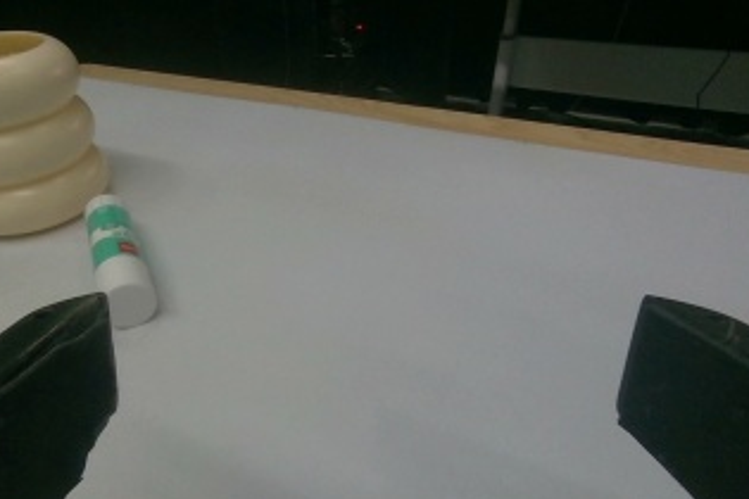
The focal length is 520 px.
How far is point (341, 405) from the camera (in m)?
0.20
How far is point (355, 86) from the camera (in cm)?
200.8
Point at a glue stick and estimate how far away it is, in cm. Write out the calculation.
Position in the image: (122, 279)
Opposite edges: (96, 266), (140, 253)
Span in pixels = √((140 − 96)² + (266 − 253)²) = 46 px
Physical span ≈ 2.1 cm
Distance from the camera = focal length × physical span / span in pixels = 520 × 2.1 / 46 = 23.7 cm
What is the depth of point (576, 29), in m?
1.50
